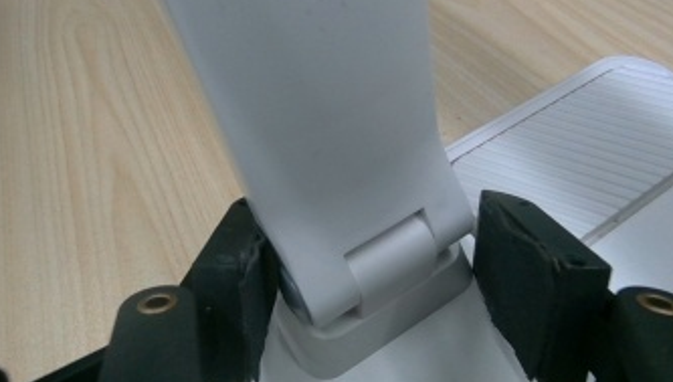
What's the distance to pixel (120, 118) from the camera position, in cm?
17.3
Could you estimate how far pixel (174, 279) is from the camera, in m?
0.130
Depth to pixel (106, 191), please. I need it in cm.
15.2
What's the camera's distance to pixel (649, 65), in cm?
14.4
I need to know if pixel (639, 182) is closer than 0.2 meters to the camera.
Yes
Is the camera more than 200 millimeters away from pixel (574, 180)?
No
